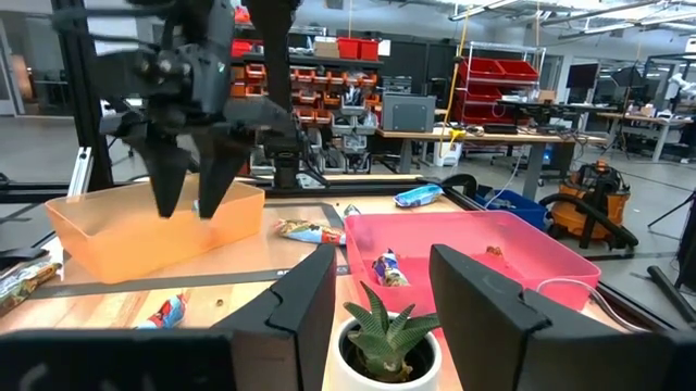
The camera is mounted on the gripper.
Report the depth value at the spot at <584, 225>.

8.4 ft

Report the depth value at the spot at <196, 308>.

1.3 ft

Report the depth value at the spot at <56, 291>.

1.3 ft

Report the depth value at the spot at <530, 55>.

16.4 ft

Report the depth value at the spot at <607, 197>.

8.2 ft

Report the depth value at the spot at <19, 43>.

13.2 ft

